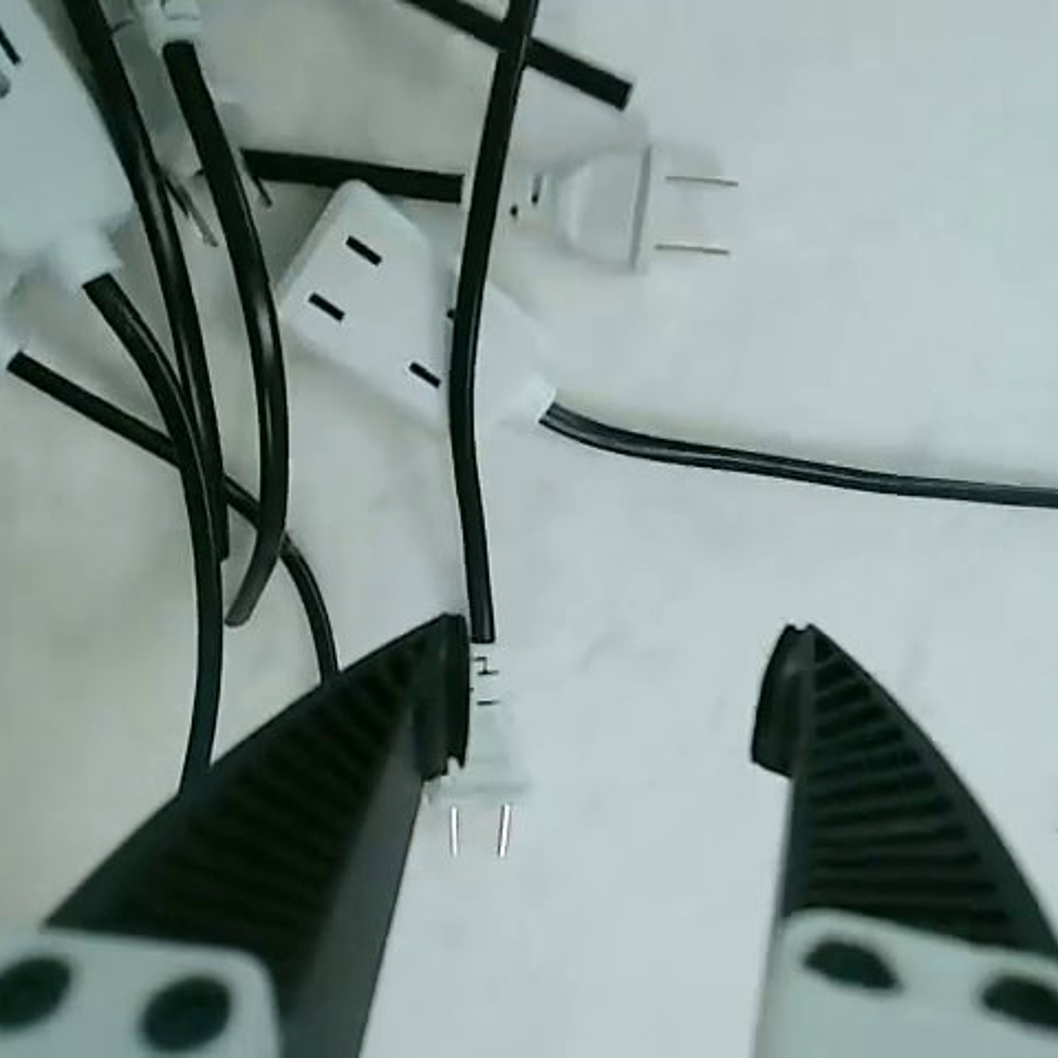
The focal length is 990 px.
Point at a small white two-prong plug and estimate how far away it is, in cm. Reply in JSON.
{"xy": [624, 208], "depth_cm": 19.4}
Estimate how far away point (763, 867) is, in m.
0.243
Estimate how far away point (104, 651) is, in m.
0.214
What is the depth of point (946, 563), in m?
0.223
